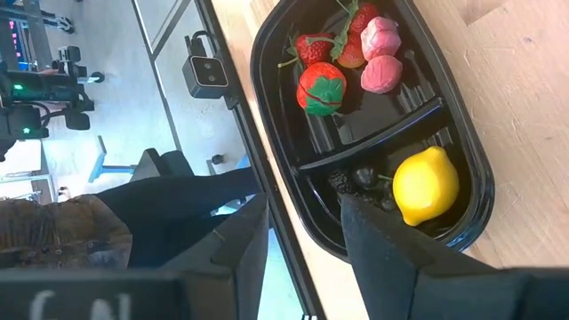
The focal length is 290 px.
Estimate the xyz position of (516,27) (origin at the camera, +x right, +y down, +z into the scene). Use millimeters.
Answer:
(151, -86, 184)

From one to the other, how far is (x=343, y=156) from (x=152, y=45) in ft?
8.191

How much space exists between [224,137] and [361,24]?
160.7 centimetres

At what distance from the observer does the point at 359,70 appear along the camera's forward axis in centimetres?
25.6

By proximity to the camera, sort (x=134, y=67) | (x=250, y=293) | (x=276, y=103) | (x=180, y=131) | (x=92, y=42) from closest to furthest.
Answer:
(x=250, y=293)
(x=276, y=103)
(x=180, y=131)
(x=134, y=67)
(x=92, y=42)

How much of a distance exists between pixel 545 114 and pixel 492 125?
28mm

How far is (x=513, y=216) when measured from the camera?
19.7 cm

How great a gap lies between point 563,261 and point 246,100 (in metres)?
0.331

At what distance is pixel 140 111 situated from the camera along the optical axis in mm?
2562

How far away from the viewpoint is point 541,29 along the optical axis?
0.579 feet

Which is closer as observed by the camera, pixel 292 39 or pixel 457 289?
pixel 457 289

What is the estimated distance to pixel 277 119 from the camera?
0.287 metres

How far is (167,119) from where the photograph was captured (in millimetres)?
2242

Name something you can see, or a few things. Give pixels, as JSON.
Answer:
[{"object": "black tray", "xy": [462, 155]}]

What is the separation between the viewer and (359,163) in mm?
244

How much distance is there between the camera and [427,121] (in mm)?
199

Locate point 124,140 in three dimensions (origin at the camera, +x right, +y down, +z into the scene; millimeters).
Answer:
(-1598, -195, 2871)
